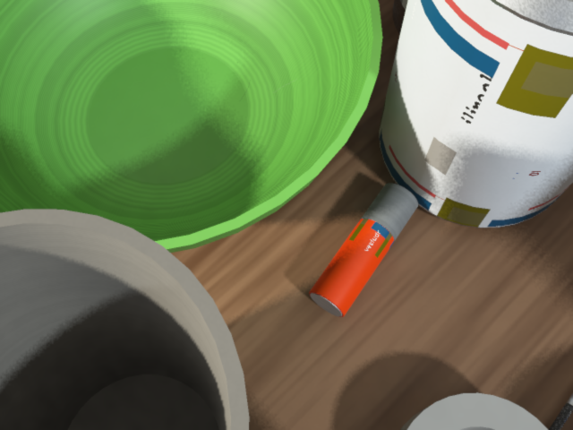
### What is the distance between the camera and the battery at (363, 250)? In cm, please. Answer in JSON.
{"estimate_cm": 20.5}

### What is the distance between the camera and the surface at (446, 339)? In cm, please. Answer in JSON.
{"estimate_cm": 20.7}

### What is the distance between the camera and the surface at (412, 356)? In cm, please. Answer in JSON.
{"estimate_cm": 20.4}

### What is the distance between the camera and the surface at (423, 131)? In cm, please. Answer in JSON.
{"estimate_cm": 18.7}

### What is the distance between the camera and the surface at (196, 374)? In cm, please. Answer in JSON.
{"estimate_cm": 17.0}

